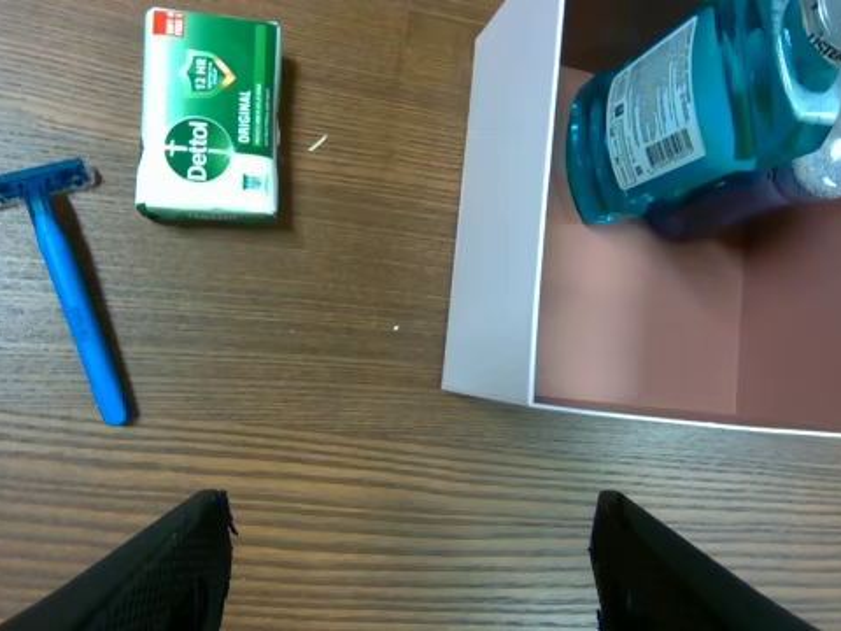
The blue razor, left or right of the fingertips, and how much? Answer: 156 millimetres left
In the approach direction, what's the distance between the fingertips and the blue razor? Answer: 161 millimetres
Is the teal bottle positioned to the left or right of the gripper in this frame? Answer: right
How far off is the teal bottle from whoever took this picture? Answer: 220 millimetres
